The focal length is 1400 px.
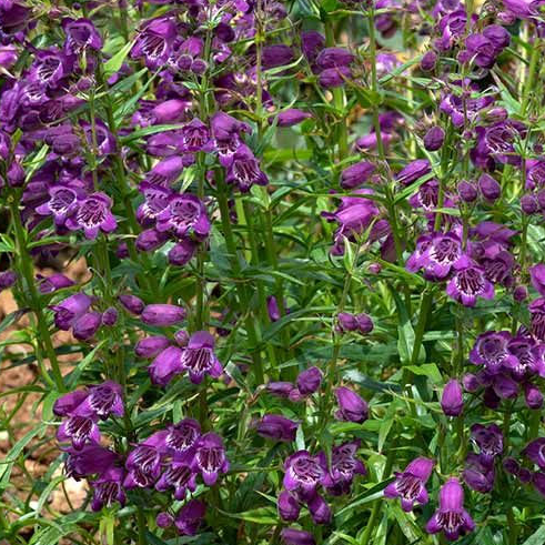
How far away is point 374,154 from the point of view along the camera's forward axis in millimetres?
2517

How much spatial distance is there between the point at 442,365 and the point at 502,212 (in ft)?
0.89

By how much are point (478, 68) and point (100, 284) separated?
683 millimetres

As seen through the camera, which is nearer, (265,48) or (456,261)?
(456,261)

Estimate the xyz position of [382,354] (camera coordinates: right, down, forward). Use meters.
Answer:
(0.18, 0.14, 2.35)

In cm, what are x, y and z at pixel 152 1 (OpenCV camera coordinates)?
(-19, -44, 226)

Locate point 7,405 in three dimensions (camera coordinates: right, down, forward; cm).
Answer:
(-76, 38, 407)

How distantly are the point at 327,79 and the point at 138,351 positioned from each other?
631 mm

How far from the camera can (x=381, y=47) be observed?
147 inches

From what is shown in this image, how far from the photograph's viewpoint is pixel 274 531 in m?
2.32

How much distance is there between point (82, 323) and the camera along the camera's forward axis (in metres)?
2.16

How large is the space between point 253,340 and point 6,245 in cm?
45

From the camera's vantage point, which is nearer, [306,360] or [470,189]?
[470,189]

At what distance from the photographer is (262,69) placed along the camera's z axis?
2.45 metres

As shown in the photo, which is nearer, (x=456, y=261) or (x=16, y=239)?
(x=456, y=261)

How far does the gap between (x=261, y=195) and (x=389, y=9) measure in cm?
44

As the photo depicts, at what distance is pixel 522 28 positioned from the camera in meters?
3.14

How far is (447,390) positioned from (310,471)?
24 centimetres

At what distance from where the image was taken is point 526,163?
7.36 ft

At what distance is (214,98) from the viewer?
2235mm

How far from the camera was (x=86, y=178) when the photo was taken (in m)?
2.28
